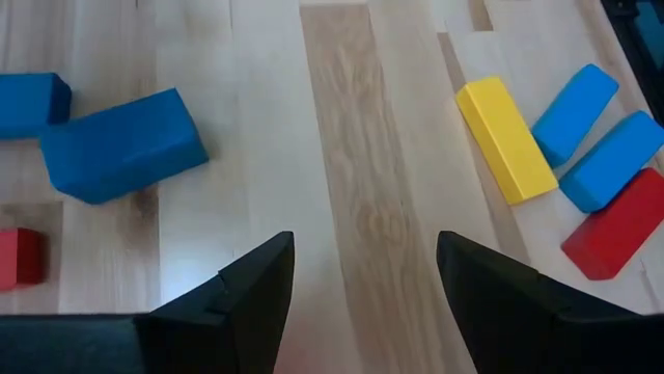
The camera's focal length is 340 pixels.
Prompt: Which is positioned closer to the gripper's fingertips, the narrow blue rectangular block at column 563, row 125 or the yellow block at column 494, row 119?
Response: The yellow block.

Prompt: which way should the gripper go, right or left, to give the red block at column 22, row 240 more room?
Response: Right.

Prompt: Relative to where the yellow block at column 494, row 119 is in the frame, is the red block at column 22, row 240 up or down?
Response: Down.

